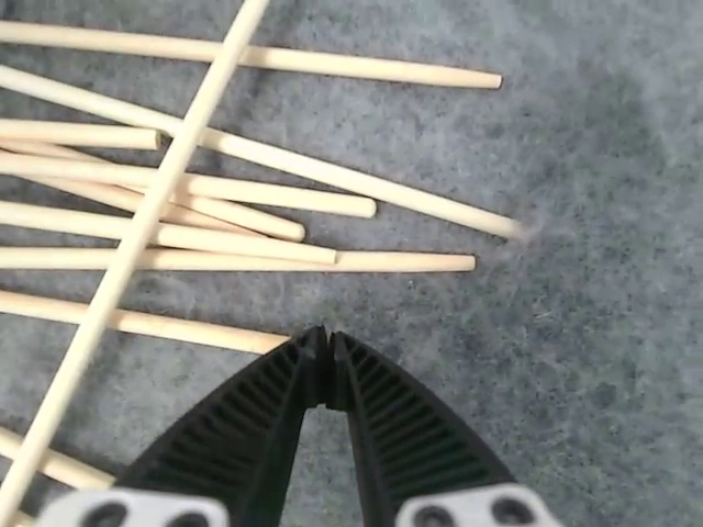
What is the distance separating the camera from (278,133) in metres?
0.145

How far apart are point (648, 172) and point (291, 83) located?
0.362 feet

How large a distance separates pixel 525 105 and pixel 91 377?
14.6cm

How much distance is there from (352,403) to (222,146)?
0.264ft

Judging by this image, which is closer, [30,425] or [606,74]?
[30,425]

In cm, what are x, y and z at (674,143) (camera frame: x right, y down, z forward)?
(9.5, -3.7, 15.1)

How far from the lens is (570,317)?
14.3 cm

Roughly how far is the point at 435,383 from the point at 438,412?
4.0cm

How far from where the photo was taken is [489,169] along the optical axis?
0.483 feet

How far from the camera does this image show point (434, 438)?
93mm

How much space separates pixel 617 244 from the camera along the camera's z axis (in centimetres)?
14.7

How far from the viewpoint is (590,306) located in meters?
0.144

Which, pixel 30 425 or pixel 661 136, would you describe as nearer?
pixel 30 425

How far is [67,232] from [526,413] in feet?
0.442

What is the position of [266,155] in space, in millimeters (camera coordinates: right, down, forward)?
(-27, -31, 140)

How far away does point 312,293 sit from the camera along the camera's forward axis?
140mm

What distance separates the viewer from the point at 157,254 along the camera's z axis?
0.134 m

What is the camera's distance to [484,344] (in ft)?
0.461

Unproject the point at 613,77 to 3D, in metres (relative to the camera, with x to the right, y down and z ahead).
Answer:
(0.077, -0.057, 0.153)

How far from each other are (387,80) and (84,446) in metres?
0.132
